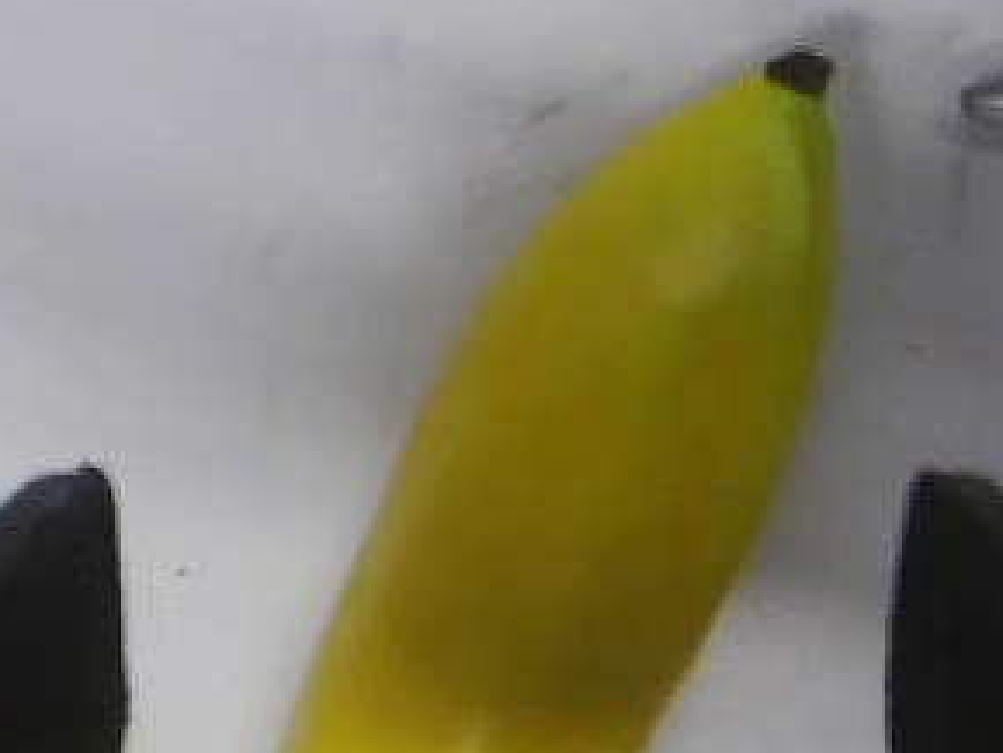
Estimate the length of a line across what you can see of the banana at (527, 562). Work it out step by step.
True span ≈ 3.6 cm
Edges: (381, 504), (707, 634)
Apparent span = √((707 − 381)² + (634 − 504)²) = 351 px
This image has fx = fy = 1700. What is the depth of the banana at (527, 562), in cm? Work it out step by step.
Distance = focal length × true span / apparent span = 1700 × 3.6 / 351 = 17.4 cm
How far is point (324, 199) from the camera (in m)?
0.188
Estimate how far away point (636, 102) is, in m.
0.181
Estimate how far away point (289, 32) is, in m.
0.186
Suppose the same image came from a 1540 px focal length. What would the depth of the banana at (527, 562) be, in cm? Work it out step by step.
Distance = focal length × true span / apparent span = 1540 × 3.6 / 351 = 15.8 cm
